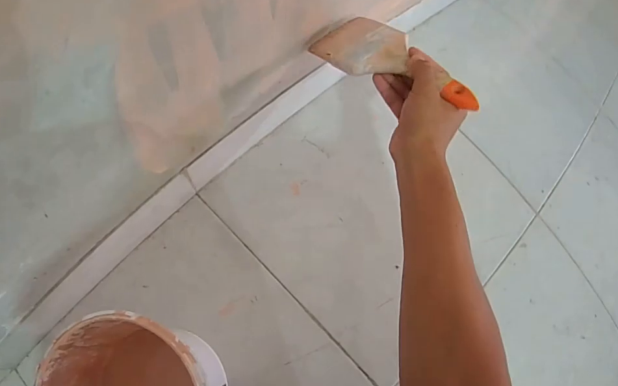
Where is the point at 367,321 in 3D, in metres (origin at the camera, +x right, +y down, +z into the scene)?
(0.084, 0.175, 0.536)

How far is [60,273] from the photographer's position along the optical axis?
1.368 ft

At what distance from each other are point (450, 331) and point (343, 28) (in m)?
0.386

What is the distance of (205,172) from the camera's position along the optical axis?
57.7 cm

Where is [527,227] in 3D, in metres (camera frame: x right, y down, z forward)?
(0.374, 0.040, 0.609)

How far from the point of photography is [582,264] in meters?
0.597

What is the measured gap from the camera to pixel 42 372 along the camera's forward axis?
0.977ft

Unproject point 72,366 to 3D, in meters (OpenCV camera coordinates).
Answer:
(-0.260, 0.185, 0.356)

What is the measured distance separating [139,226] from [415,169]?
37.8 centimetres

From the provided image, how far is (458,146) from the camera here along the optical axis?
0.655m

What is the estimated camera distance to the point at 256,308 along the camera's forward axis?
0.526m

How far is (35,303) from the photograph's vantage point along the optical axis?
0.403m

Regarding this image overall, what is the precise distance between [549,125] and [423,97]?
49.3cm

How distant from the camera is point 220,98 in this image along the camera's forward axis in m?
0.440

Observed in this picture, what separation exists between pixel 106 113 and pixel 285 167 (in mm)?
329

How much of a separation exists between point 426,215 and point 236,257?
11.77 inches

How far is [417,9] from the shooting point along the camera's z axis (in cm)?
68.1
